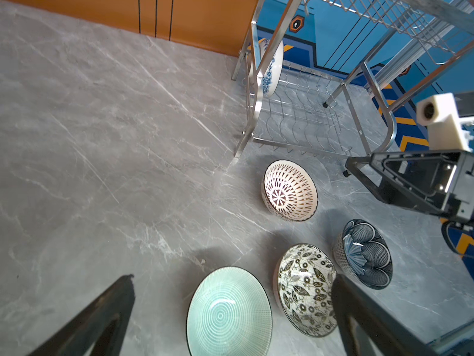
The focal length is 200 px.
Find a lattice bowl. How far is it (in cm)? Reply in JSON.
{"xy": [288, 187], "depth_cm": 42.0}
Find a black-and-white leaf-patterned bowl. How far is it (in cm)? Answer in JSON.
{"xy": [304, 275], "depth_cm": 35.5}
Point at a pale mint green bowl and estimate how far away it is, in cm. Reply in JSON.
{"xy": [229, 322], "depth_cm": 29.3}
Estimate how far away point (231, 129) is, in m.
0.462
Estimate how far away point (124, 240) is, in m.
0.295
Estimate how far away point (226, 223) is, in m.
0.360
